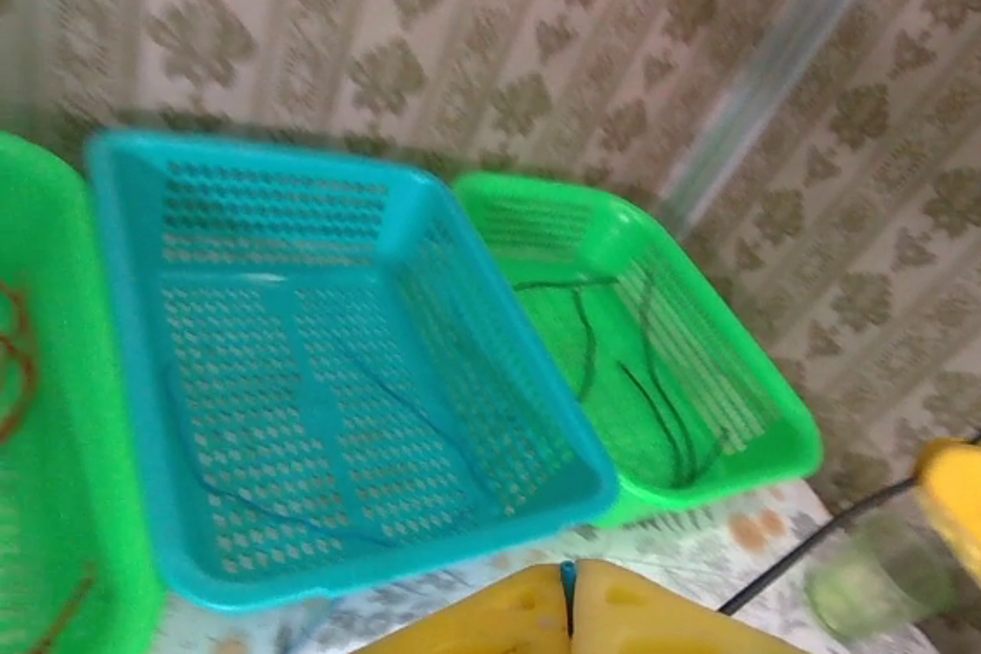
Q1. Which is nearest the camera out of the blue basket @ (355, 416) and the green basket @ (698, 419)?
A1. The blue basket

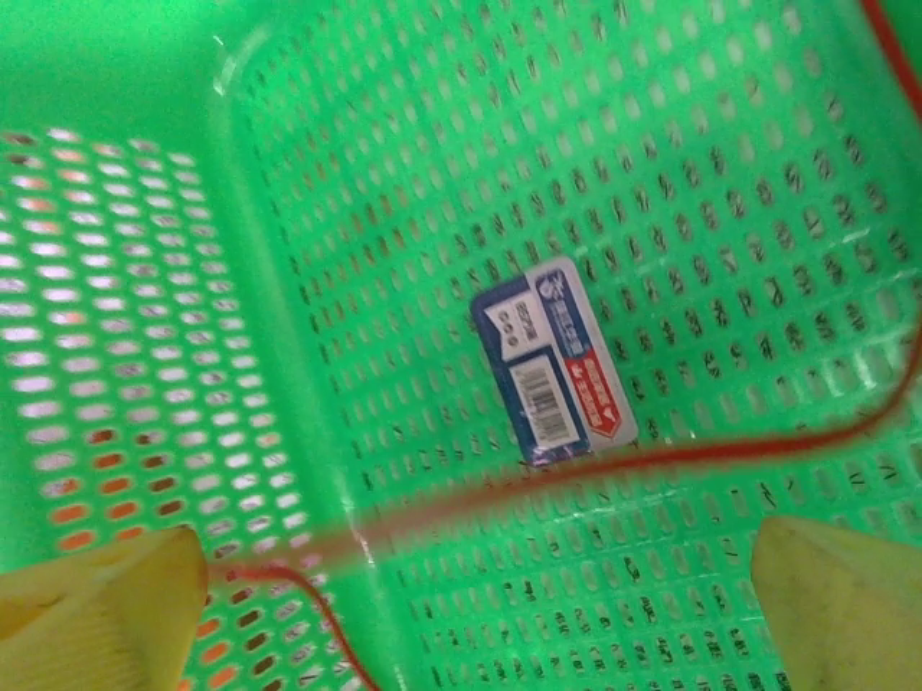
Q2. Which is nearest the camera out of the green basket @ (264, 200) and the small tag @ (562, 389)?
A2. The small tag

